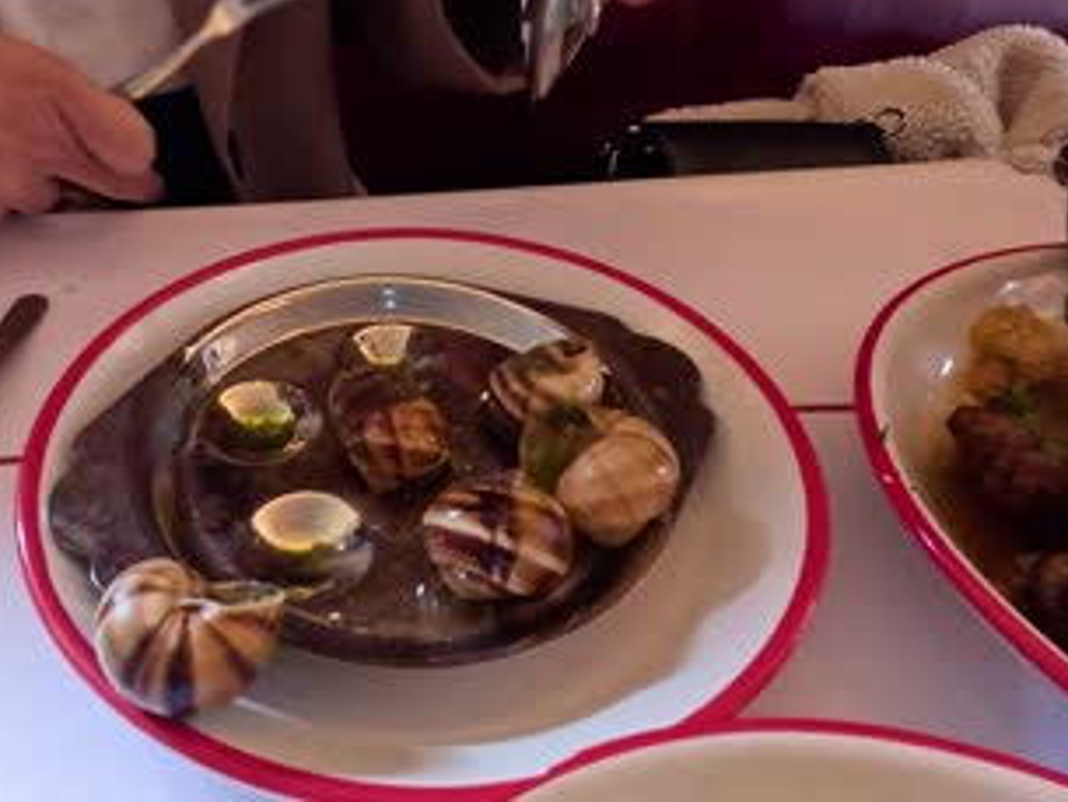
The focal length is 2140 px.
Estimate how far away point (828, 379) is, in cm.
67.6
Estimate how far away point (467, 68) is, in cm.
88.2
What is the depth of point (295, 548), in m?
0.591
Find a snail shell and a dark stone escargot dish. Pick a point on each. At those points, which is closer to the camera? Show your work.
Snail shell: at (183, 635), depth ≈ 53.1 cm
Dark stone escargot dish: at (393, 467), depth ≈ 60.6 cm
Comparison: 53.1 < 60.6
Closer to the camera: snail shell
